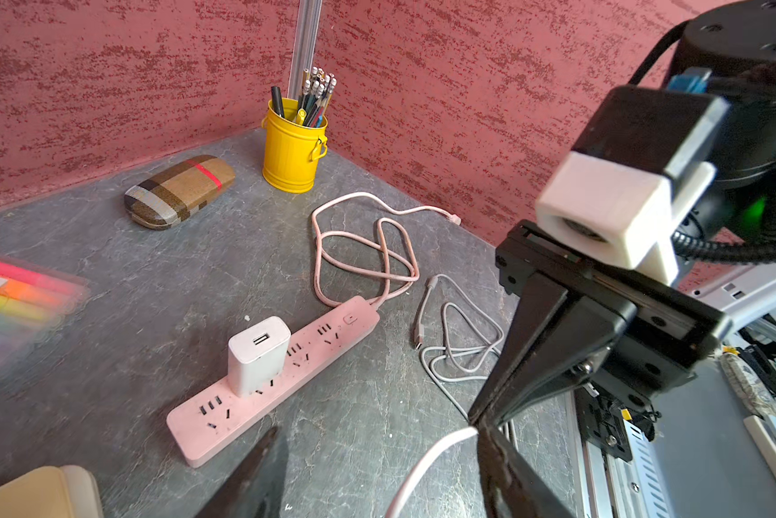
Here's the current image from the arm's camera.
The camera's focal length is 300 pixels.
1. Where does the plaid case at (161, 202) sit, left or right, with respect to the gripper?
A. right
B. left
B. left
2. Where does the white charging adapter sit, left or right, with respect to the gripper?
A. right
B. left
B. left
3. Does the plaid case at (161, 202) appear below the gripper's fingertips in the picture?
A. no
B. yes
A. no
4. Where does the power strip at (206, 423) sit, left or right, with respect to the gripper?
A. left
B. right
A. left
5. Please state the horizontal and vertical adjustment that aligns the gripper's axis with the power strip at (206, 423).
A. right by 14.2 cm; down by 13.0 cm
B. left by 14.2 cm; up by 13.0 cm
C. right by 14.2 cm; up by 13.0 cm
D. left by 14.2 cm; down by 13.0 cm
D. left by 14.2 cm; down by 13.0 cm
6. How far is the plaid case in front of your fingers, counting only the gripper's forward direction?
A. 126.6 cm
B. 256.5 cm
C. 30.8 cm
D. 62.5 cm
C. 30.8 cm
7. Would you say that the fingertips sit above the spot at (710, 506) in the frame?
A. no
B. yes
B. yes
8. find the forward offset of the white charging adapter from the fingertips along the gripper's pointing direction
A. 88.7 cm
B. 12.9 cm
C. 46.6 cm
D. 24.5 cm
B. 12.9 cm
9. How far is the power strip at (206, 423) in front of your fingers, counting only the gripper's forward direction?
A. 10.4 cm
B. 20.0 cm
A. 10.4 cm
